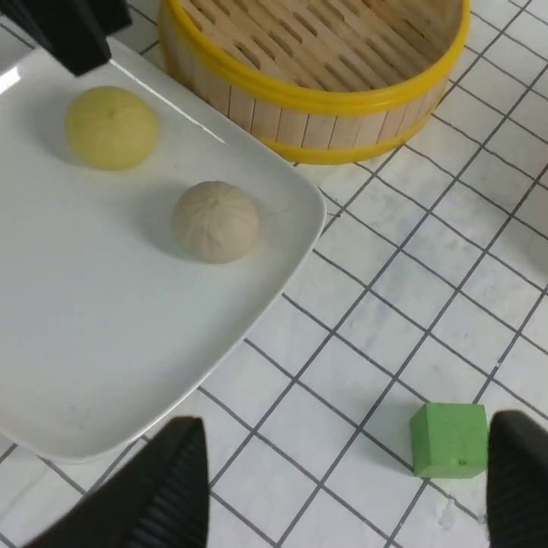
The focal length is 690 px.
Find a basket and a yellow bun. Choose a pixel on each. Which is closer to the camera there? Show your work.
Basket: at (322, 71), depth: about 49.8 cm
Yellow bun: at (112, 122), depth: about 42.8 cm
Comparison: 42.8 < 49.8
Closer to the camera: yellow bun
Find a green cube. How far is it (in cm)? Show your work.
Location: (447, 425)
Edge pixels: (448, 403), (448, 477)
Size in the image = 477 - 403 = 74 px
Physical size: about 4.1 cm
Depth = focal length * physical size / size in the image = 690 * 4.1 / 74 = 38.2 cm
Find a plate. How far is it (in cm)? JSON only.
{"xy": [1, 252], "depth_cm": 41.6}
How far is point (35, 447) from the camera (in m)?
0.36
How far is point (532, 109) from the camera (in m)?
0.55
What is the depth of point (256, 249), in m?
0.44
